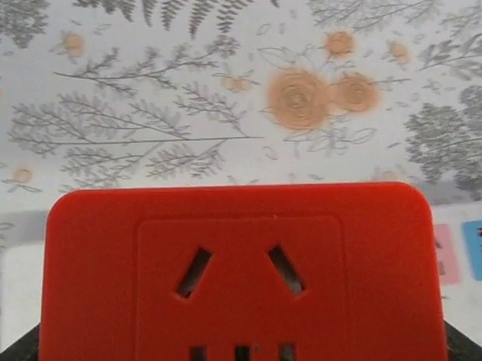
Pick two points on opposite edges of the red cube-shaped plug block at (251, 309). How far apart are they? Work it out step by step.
Actual size ≈ 5.7 cm
Endpoints: (42, 309), (441, 309)
Apparent size = 441 - 42 = 399 px
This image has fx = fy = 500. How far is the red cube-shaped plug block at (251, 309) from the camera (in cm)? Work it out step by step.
Depth = focal length × actual size / apparent size = 500 × 5.7 / 399 = 7.1 cm
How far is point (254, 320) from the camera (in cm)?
6.9
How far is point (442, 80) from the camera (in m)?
0.35
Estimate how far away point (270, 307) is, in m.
0.07
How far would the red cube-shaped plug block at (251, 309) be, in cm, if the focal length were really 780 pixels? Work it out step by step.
Depth = focal length × actual size / apparent size = 780 × 5.7 / 399 = 11.1 cm
